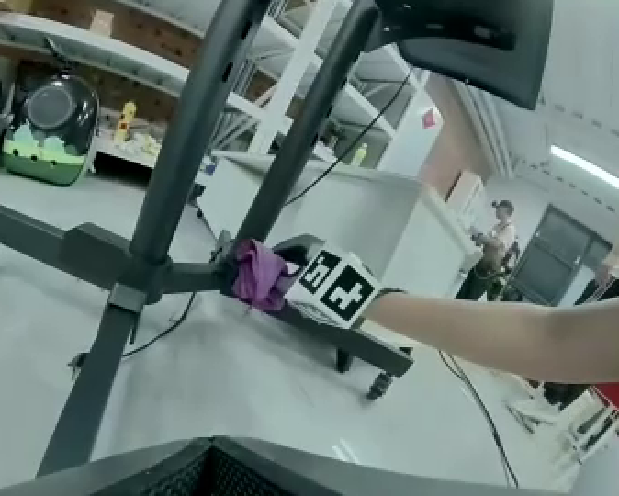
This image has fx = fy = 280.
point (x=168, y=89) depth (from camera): 1528 mm
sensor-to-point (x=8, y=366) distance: 164 mm
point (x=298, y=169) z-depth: 460 mm
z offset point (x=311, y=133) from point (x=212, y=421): 148 mm
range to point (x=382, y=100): 2304 mm
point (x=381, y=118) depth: 1966 mm
